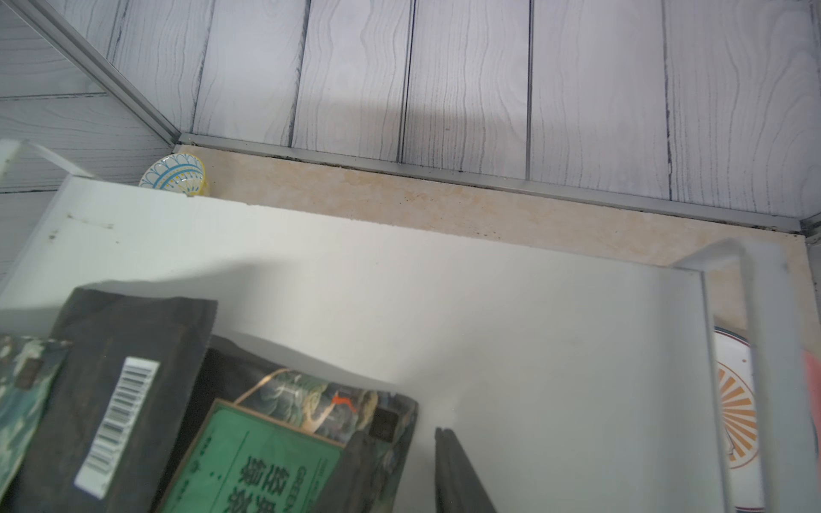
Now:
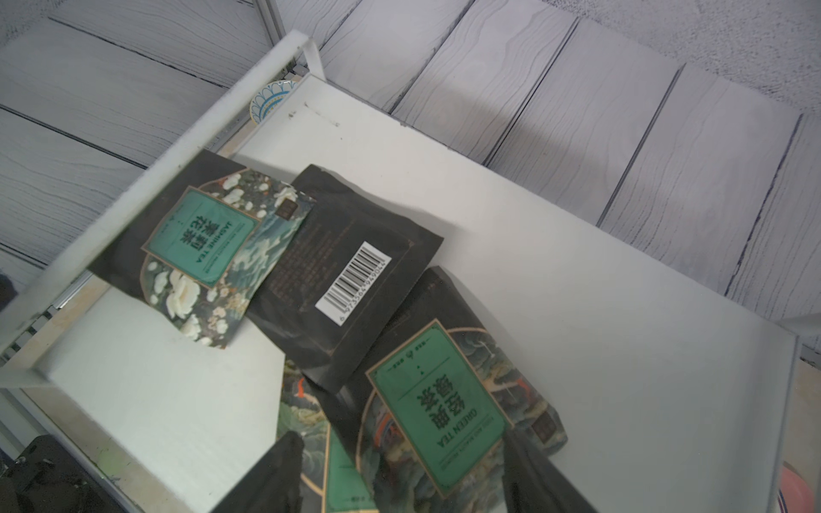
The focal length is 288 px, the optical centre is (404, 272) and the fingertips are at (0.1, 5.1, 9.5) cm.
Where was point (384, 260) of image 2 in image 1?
[151, 370]
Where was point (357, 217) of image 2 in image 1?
[118, 329]
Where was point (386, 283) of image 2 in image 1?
[154, 401]
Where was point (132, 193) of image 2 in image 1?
out of view
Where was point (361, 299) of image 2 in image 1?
[125, 443]
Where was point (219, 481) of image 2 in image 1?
out of view
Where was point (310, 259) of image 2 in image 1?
[67, 417]
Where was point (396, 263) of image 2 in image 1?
[166, 365]
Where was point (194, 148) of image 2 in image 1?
out of view
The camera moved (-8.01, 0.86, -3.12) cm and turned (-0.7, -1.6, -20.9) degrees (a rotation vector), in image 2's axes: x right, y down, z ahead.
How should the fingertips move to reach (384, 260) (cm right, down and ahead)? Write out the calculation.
In image 1: (151, 370)
Lens distortion: small
Corrected for the turn = (151, 370) rotated by (0.7, 1.6, 20.9) degrees = (148, 271)
Shift in x = 148 - 384 = -236 px
Pixels from centre = 148 - 404 = -256 px
Depth = (focal length * move right - pixels from centre * move ahead) / shift = (288 * (-8.01) - (-256) * (-3.12)) / (-236) = (-2306.88 - 798.72) / (-236) = -3105.6 / (-236) = 13.2 cm
Right of the camera = (x - centre x) * depth / focal length = (384 - 404) * 13.2 / 288 = -0.9 cm
Down from the camera = (y - centre y) * depth / focal length = (260 - 272) * 13.2 / 288 = -0.5 cm
Offset = (right, down, depth) - fingertips = (-0.9, -0.5, 13.2) - (0.1, 5.1, 9.5) = (-1.0, -5.6, 3.7) cm
Between the fingers? no
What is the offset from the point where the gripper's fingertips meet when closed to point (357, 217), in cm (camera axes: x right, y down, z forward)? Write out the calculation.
In image 1: (118, 329)
Lens distortion: small
Corrected for the turn = (118, 329) rotated by (0.7, 1.6, 20.9) degrees = (133, 223)
Shift in x = 133 - 357 = -224 px
Pixels from centre = 133 - 404 = -271 px
Depth = (focal length * move right - pixels from centre * move ahead) / shift = (288 * (-8.01) - (-271) * (-3.12)) / (-224) = (-2306.88 - 845.52) / (-224) = -3152.4 / (-224) = 14.1 cm
Right of the camera: about -2.3 cm
Down from the camera: about -2.5 cm
Offset = (right, down, depth) - fingertips = (-2.3, -2.5, 14.1) - (0.1, 5.1, 9.5) = (-2.4, -7.6, 4.6) cm
Between the fingers? no
